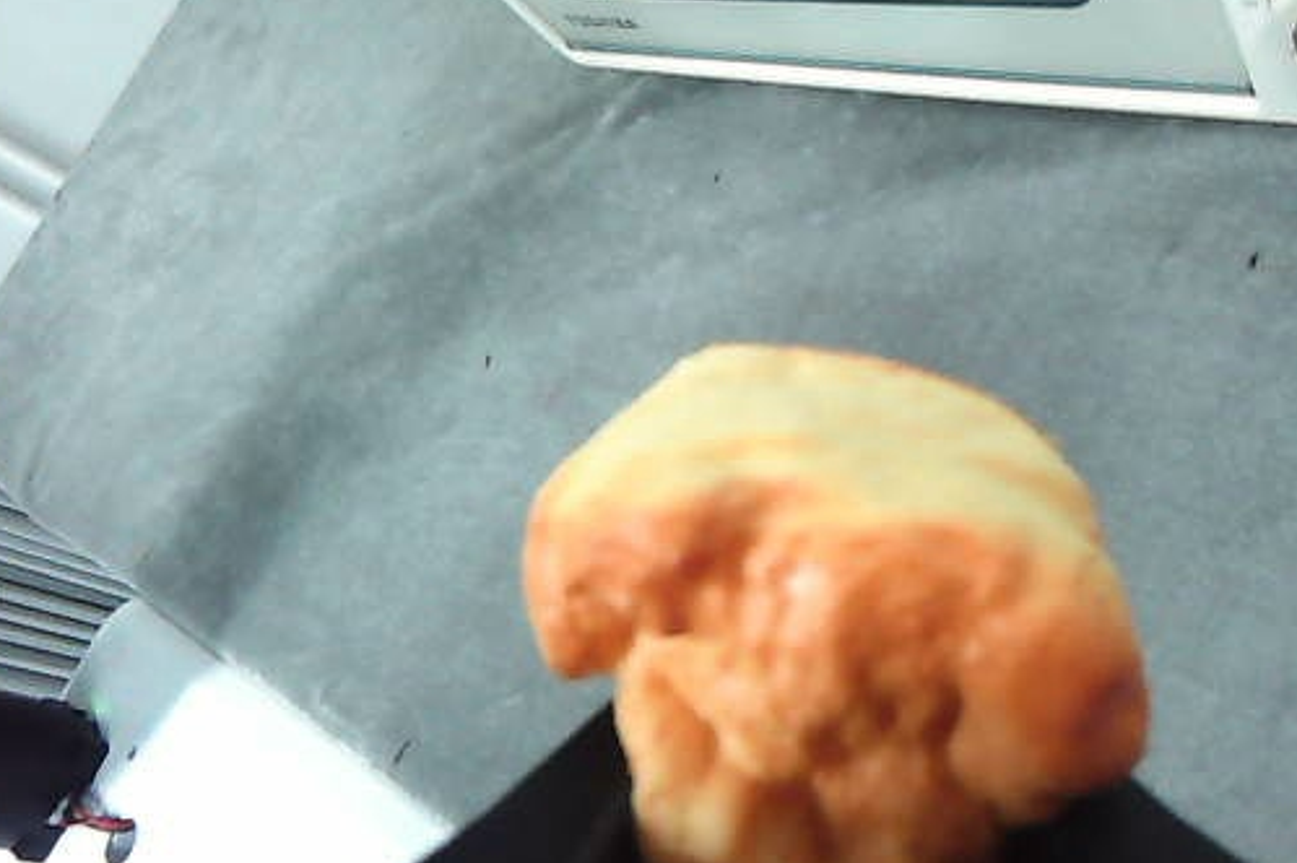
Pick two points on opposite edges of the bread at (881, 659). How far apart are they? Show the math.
True size ≈ 3.8 cm
Edges: (633, 778), (1107, 551)
Apparent size = √((1107 - 633)² + (778 - 551)²) = 526 px
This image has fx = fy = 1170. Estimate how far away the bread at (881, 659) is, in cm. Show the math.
Depth = focal length × true size / apparent size = 1170 × 3.8 / 526 = 8.5 cm
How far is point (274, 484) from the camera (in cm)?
52.9
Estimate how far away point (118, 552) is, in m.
0.57
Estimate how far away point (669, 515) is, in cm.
8.2
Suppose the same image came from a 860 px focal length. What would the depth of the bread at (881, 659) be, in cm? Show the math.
Depth = focal length × true size / apparent size = 860 × 3.8 / 526 = 6.2 cm
